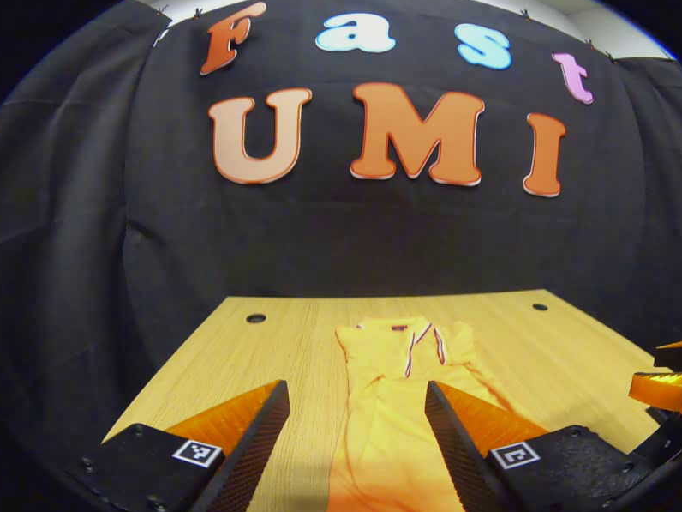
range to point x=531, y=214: 0.752 m
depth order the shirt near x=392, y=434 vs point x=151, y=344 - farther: Point x=151, y=344
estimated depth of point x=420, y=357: 0.529 m
